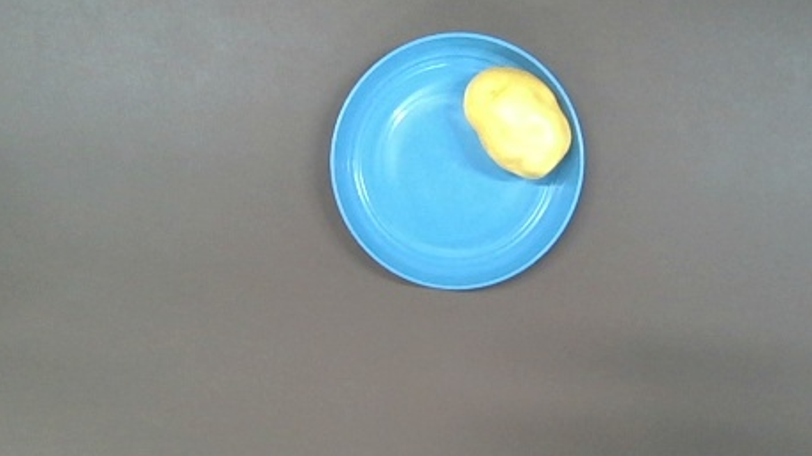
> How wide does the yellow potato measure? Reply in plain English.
The span of the yellow potato from edge to edge is 64 mm.
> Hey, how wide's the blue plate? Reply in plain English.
The blue plate measures 201 mm across.
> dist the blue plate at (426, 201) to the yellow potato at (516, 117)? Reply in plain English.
The blue plate at (426, 201) and the yellow potato at (516, 117) sit about 101 mm from each other.
